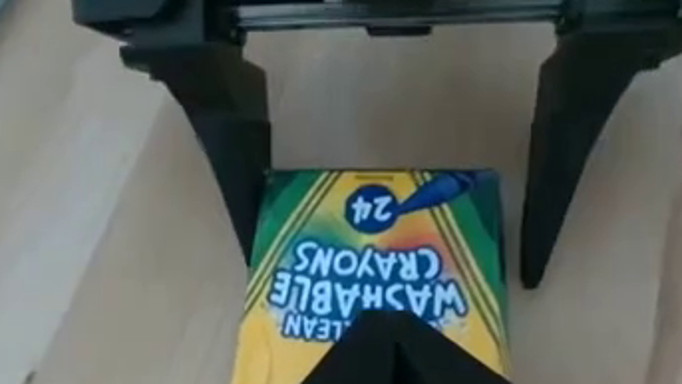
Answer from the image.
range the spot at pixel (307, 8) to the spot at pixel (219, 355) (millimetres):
112
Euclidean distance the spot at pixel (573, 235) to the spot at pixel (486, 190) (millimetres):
38
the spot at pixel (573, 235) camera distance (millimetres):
205
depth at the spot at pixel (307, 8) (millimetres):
191
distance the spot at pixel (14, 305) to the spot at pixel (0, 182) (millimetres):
56
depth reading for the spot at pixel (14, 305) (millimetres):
229
